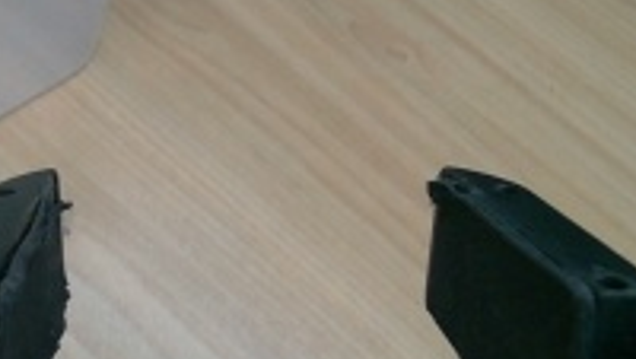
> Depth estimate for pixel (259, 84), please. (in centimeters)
25.5 centimeters
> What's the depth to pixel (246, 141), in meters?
0.238 meters
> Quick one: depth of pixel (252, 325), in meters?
0.201 meters
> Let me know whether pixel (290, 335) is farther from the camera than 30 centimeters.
No
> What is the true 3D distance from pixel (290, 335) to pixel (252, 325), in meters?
0.012 meters
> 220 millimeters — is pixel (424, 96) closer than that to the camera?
No
